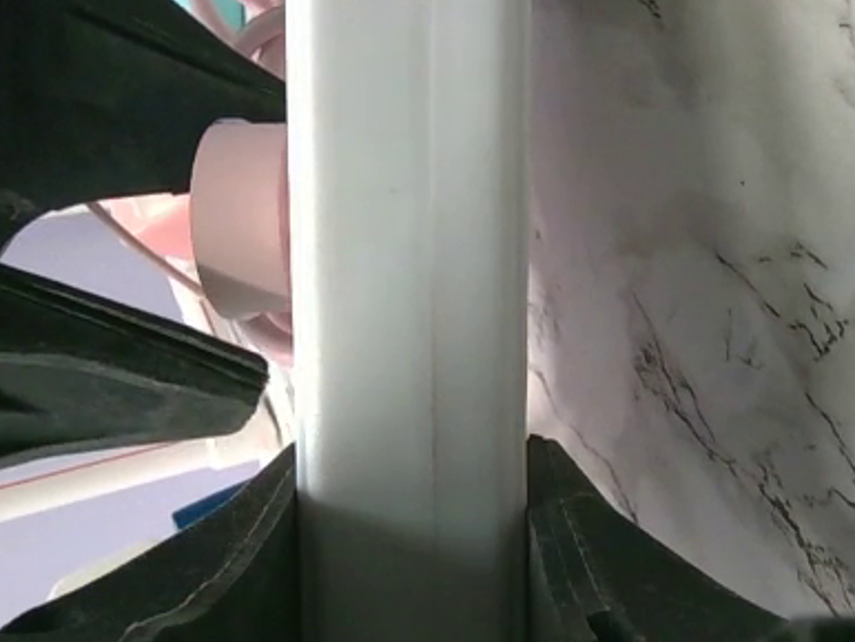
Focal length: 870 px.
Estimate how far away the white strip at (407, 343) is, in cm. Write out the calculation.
Real size ≈ 2.9 cm
Endpoints: (297, 343), (523, 343)
Apparent size = 523 − 297 = 226 px
Distance from the camera = focal length × real size ÷ apparent size = 870 × 2.9 ÷ 226 = 11.2 cm
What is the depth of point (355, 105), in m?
0.105
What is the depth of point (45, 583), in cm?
69.7
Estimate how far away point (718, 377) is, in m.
0.154
